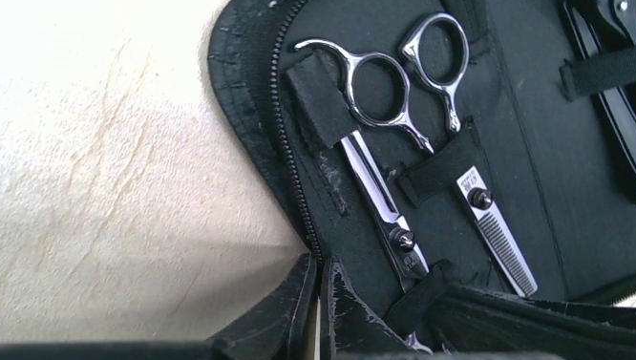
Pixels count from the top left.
Determine whether the point at (399,140) is positioned at a distance of less than 3 inches from the camera. Yes or no? -> no
the camera and the point at (177,109) more than 7 inches apart? Yes or no? -> no
Could you estimate how far the point at (174,264) is from the camera? I need it in inches. -> 5.3
How far from the point at (488,16) is the point at (177,109)? I need it in inches. -> 4.8
depth from camera for the point at (343,116)
I need it in inches. -> 5.5
whether the point at (488,16) is farther from the viewer than the point at (255,115)
Yes or no? -> yes
Please tell me the depth of the point at (545,346) as seen from the camera. I need it in inches. -> 4.9
